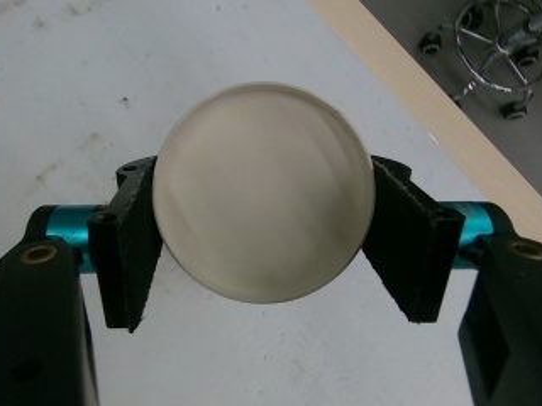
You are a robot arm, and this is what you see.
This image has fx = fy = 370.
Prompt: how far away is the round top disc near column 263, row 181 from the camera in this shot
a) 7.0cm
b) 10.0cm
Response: b)

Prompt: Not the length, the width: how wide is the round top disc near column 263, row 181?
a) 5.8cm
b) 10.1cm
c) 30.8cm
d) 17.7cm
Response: a)

